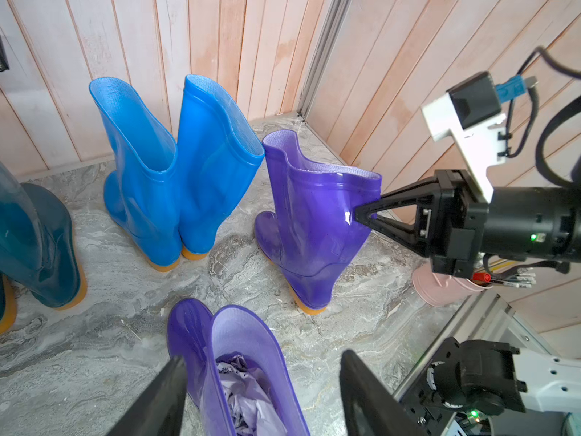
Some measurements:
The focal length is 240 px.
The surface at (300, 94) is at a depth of 856 mm.
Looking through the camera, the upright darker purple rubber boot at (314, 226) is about 301 mm away.
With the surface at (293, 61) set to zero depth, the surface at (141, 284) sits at -331 mm.
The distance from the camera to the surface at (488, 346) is 419 mm.
